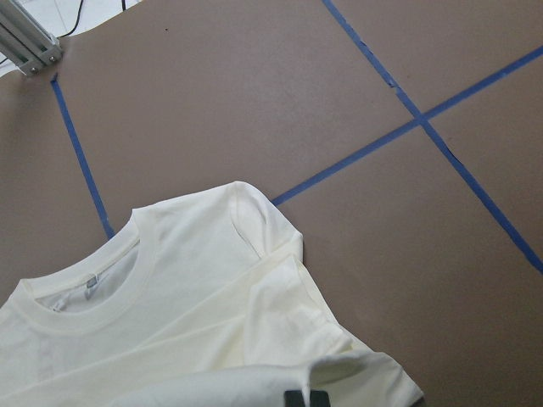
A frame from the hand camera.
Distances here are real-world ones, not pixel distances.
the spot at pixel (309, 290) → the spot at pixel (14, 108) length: 20.1 in
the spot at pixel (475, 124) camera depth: 17.6 in
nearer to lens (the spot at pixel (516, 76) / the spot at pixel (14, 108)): the spot at pixel (516, 76)
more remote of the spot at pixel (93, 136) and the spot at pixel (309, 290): the spot at pixel (93, 136)
